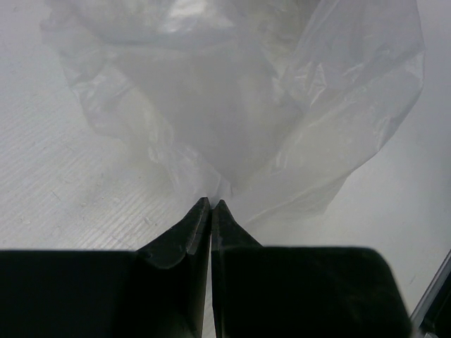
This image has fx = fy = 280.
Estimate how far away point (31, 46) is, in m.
0.236
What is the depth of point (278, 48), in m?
0.284
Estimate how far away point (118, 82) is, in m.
0.243
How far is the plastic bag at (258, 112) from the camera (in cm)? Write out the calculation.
Real size: about 32.7 cm
Edge pixels: (84, 112), (407, 112)
Apparent size = 407 - 84 = 323 px
Depth = focal length * real size / apparent size = 280 * 32.7 / 323 = 28.3 cm
